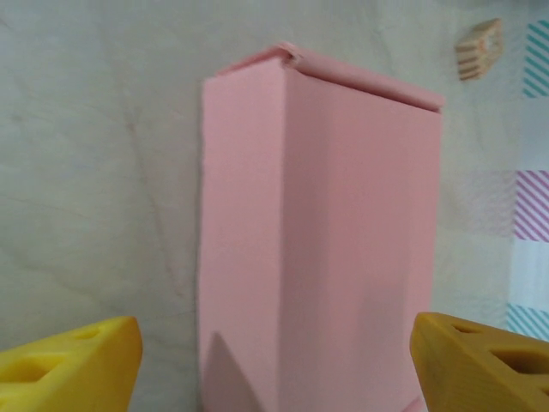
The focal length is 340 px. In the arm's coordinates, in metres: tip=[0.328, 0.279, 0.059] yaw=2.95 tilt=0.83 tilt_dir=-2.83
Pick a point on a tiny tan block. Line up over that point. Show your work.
Tiny tan block: pixel (479, 49)
Spot straight below the gripper: (249, 321)
Error right in the picture ≈ 0.235 m
Error up in the picture ≈ 0.137 m
Picture right, in the arm's axes = (cos(yaw), sin(yaw)) = (cos(2.95), sin(2.95)) = (-0.982, 0.190)
Picture up, in the arm's axes = (-sin(yaw), cos(yaw)) = (-0.190, -0.982)
Move = error right × picture right + error up × picture up = 0.235 × (-0.982, 0.190) + 0.137 × (-0.190, -0.982) = (-0.257, -0.090) m
New position = tip + move = (0.328, 0.279) + (-0.257, -0.090) = (0.071, 0.189) m
Distance to move = √((-0.257)² + (-0.090)²) = 0.272 m
Lined up before the move (within 0.02 m)? 0.272 ≥ 0.02, so no
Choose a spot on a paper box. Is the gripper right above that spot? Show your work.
Paper box: pixel (321, 178)
Spot straight below the gripper: (249, 321)
Error right in the picture ≈ 0.020 m
Error up in the picture ≈ 0.043 m
Picture right, in the arm's axes = (cos(yaw), sin(yaw)) = (cos(2.95), sin(2.95)) = (-0.982, 0.190)
Picture up, in the arm's axes = (-sin(yaw), cos(yaw)) = (-0.190, -0.982)
Move = error right × picture right + error up × picture up = 0.020 × (-0.982, 0.190) + 0.043 × (-0.190, -0.982) = (-0.028, -0.038) m
New position = tip + move = (0.328, 0.279) + (-0.028, -0.038) = (0.300, 0.241) m
Distance to move = √((-0.028)² + (-0.038)²) = 0.047 m
Lined up (within 0.02 m)? 0.047 ≥ 0.02, so no
